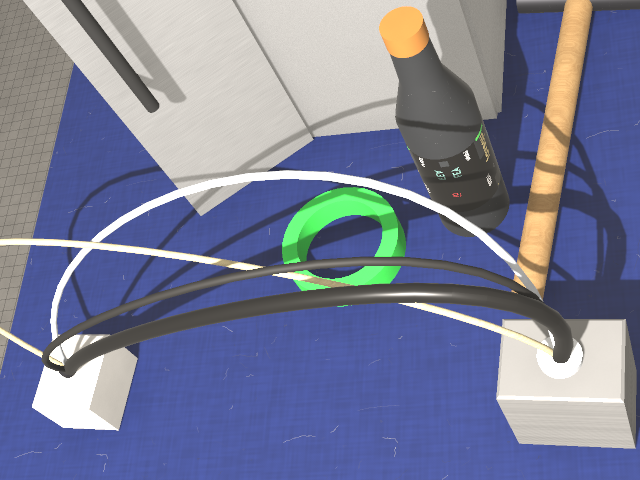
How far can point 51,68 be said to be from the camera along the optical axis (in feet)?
7.550

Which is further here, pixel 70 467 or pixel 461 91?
pixel 70 467

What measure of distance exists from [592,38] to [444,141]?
25.4 cm

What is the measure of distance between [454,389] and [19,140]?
1.651m

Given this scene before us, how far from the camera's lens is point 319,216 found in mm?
890

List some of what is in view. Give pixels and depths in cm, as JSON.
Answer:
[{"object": "bottle", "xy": [443, 127], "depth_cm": 72.8}]

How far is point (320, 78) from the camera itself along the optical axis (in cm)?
88.1

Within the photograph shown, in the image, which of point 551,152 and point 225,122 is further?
point 225,122

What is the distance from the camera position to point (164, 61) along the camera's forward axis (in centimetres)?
81.0

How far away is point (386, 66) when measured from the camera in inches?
33.69

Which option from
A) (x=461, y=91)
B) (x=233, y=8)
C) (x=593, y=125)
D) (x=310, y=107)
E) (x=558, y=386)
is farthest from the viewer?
(x=310, y=107)

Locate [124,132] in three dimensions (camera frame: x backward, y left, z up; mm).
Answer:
(-1047, 200, 110)

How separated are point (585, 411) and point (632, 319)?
0.412 ft

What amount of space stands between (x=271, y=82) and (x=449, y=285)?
1.214ft

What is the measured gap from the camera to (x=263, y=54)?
0.853m

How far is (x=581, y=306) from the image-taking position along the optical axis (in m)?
0.783

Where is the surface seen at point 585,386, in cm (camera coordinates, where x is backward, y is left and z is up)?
(-65.6, -17.0, -9.4)

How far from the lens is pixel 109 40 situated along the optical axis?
2.401ft
